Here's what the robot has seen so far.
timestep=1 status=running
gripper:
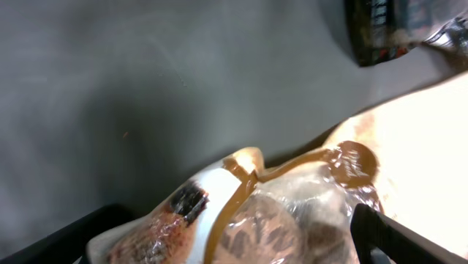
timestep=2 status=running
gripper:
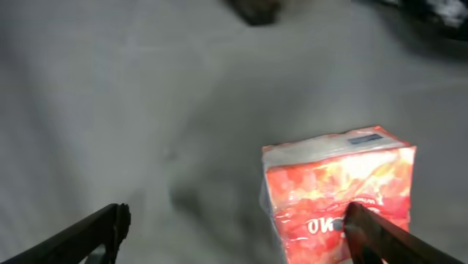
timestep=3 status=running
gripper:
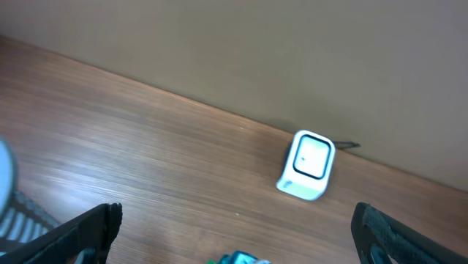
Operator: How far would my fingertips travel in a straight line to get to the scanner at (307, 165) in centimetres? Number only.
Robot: 41.6
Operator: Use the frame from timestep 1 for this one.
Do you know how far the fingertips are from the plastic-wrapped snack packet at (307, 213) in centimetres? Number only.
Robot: 3.2
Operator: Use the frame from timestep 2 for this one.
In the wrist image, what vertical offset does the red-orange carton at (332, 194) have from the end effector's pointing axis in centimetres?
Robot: up by 1.1
